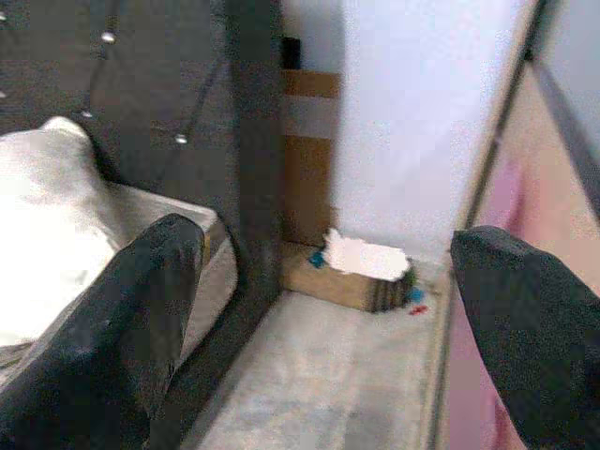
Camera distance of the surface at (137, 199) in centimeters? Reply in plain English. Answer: In this image, the depth of the surface at (137, 199) is roughly 85 cm.
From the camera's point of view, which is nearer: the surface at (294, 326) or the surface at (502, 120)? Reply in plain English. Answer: In the comparison between the surface at (294, 326) and the surface at (502, 120), the closer to the camera is the surface at (502, 120).
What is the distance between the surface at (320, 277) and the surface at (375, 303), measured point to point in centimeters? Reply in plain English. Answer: The distance of the surface at (320, 277) from the surface at (375, 303) is about 17 cm.
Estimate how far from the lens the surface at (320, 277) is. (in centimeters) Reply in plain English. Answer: The range from the camera to the surface at (320, 277) is 109 cm.
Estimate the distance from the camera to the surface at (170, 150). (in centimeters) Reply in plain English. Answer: In this image, the depth of the surface at (170, 150) is roughly 79 cm.
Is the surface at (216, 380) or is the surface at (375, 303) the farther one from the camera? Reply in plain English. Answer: In terms of distance to the camera, between the surface at (216, 380) and the surface at (375, 303) the larger belongs to the surface at (375, 303).
